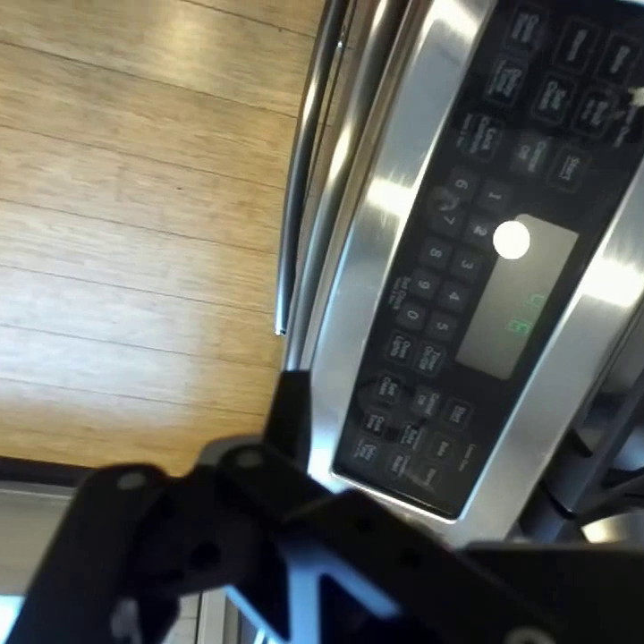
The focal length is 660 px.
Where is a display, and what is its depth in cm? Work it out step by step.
Position in the image: (524, 275)
Edges: (473, 368), (543, 220)
Apparent span = √((543 - 473)² + (368 - 220)²) = 164 px
Real span ≈ 8.9 cm
Distance = focal length · real span / apparent span = 660 · 8.9 / 164 = 35.8 cm
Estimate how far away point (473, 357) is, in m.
0.359
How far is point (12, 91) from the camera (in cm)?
110.2
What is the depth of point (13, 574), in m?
1.405
